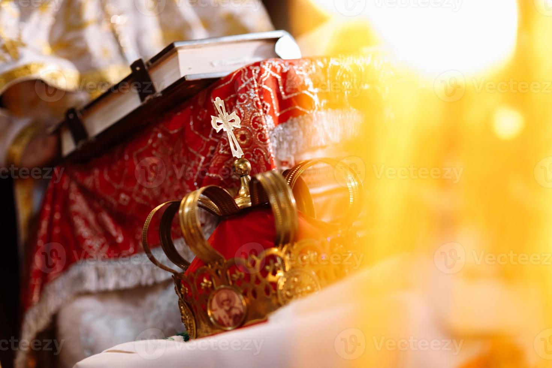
[request] Between the spot at pixel (x=82, y=226) and the spot at pixel (x=538, y=209), which is nearer the lens?
[reply] The spot at pixel (x=538, y=209)
[request] Of the two, the spot at pixel (x=430, y=248) and the red embroidered cloth at (x=185, y=166), which is closest to the camera?
[reply] The spot at pixel (x=430, y=248)
[request] Please compute the straight-line distance between the red embroidered cloth at (x=185, y=166) and the spot at pixel (x=82, y=226). Answer in cm.
[reply] About 20.5 cm
[request] Tell me the distance from the camera to the spot at pixel (x=49, y=103). Answer in cm.
[reply] About 112.7 cm
[request] Could you work out the distance between the spot at pixel (x=538, y=209) and the spot at pixel (x=49, y=103)? Answer in cm.
[reply] About 77.7 cm
